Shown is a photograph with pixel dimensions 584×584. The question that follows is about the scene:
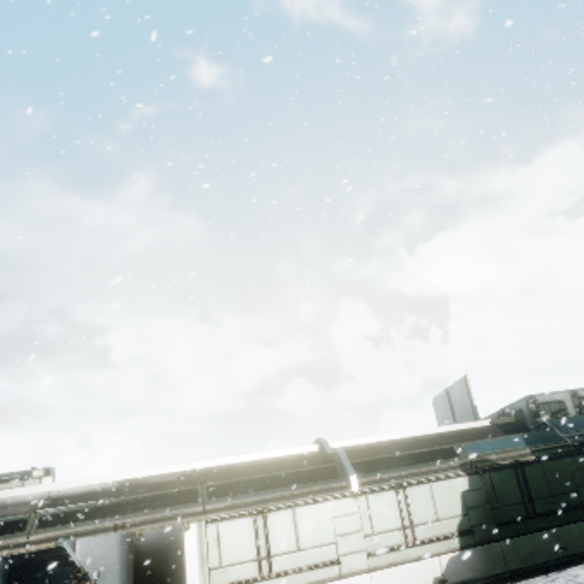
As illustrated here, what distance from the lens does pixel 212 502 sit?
13.7m

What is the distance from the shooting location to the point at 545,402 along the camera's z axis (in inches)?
698

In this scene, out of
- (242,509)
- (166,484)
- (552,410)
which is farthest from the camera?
(552,410)

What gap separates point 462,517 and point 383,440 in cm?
422

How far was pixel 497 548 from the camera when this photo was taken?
44.1 feet

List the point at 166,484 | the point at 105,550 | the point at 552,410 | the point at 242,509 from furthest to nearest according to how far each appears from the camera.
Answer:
1. the point at 552,410
2. the point at 166,484
3. the point at 242,509
4. the point at 105,550

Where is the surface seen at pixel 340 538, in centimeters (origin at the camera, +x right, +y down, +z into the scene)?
(124, 605, 1305)

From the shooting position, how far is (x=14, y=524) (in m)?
17.0

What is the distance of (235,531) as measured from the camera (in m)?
12.8

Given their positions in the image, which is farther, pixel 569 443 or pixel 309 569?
pixel 569 443

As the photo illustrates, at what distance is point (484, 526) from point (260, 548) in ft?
19.0

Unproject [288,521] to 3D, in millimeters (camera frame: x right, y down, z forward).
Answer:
(20, 5554, 13076)

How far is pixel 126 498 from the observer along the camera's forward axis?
1389cm

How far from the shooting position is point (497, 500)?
551 inches

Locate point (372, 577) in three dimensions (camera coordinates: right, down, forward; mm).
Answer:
(1995, 6920, 12746)

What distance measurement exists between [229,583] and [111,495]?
4323 mm

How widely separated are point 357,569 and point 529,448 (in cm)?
643

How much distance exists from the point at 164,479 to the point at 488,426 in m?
10.4

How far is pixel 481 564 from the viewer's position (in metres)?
13.2

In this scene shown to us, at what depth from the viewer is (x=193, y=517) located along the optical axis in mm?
13180

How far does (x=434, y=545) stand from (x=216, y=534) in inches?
211

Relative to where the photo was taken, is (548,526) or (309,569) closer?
(309,569)

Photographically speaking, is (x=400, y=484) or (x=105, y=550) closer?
(x=105, y=550)
